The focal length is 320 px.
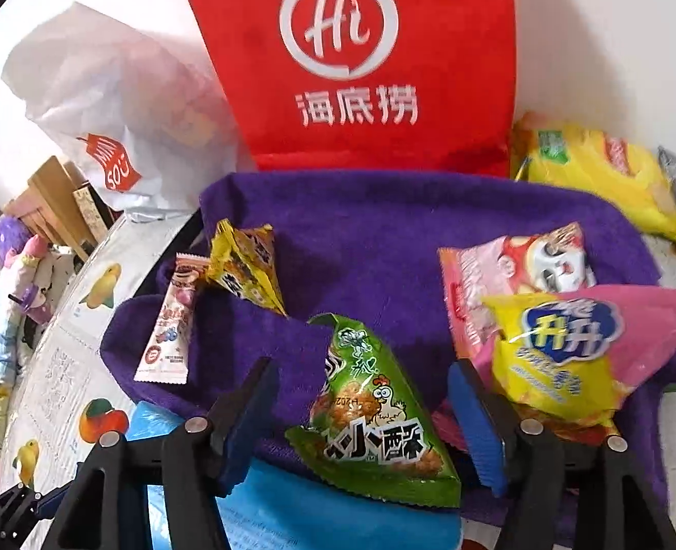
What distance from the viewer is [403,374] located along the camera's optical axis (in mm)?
107

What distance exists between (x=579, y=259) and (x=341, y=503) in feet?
0.49

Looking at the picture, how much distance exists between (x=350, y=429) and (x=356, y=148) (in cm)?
19.9

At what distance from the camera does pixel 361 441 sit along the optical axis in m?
0.10

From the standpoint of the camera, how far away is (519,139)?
0.22 m

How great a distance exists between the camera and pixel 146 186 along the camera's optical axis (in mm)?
289

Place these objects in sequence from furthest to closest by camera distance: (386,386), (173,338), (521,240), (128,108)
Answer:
(128,108)
(173,338)
(521,240)
(386,386)

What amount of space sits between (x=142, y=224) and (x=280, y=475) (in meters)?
0.39

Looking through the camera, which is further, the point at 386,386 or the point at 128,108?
the point at 128,108

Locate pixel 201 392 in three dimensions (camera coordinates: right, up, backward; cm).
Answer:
(-8.8, -7.3, -17.8)

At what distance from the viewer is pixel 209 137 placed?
0.28 meters

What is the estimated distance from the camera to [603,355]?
2.74 inches

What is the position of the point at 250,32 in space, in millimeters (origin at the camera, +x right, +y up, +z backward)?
(-68, 177, -175)

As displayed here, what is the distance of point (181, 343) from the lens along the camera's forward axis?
175mm

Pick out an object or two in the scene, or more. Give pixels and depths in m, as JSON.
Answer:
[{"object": "green triangular snack bag", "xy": [375, 419], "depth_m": 0.099}, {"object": "yellow triangular pack", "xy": [244, 266], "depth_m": 0.186}, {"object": "pink-white stick pack", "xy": [170, 327], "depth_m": 0.183}, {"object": "purple towel", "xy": [383, 251], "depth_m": 0.222}]

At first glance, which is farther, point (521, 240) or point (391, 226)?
point (391, 226)

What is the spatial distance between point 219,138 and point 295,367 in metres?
0.24

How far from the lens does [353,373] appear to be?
107 millimetres
